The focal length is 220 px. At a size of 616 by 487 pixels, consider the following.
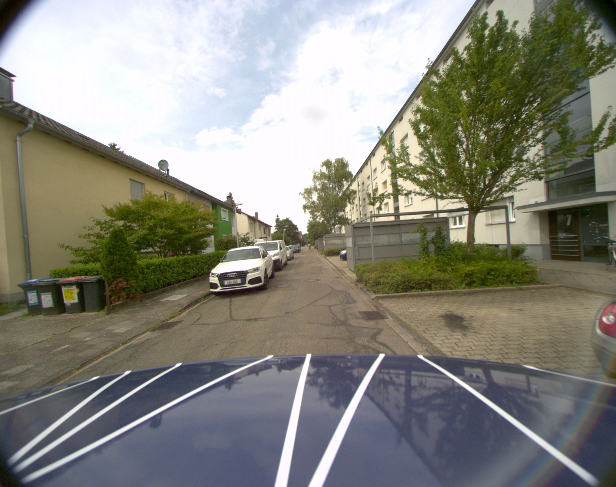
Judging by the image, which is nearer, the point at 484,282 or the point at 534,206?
the point at 484,282

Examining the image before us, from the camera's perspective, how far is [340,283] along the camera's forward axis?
8.80 m

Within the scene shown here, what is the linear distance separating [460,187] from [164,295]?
10260 mm

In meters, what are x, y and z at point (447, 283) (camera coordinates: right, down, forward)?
(3.75, 1.02, 5.87)

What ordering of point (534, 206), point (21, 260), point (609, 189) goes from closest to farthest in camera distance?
point (21, 260), point (609, 189), point (534, 206)

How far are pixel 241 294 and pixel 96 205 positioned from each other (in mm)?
7534

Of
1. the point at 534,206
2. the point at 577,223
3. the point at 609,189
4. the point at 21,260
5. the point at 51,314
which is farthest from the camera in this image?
the point at 534,206

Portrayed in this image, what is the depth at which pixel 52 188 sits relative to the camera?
759 cm

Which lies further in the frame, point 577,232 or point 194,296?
point 577,232

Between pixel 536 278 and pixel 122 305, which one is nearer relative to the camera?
pixel 122 305

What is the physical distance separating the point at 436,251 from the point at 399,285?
2413 mm

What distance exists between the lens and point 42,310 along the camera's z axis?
214 inches

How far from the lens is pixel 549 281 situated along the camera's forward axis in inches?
261

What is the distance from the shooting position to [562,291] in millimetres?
5568

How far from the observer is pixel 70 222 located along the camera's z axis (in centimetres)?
810

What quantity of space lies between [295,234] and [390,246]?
69431 mm

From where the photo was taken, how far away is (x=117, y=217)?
832 centimetres

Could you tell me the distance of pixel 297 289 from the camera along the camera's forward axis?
779cm

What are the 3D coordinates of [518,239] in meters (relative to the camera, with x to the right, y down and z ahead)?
(10.29, -0.32, 10.65)

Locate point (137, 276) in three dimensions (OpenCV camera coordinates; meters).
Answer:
(-5.00, 0.90, 6.32)

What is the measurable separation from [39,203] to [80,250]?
1.99 meters

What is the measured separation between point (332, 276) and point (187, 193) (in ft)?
42.2

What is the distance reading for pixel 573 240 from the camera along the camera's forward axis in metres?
9.21
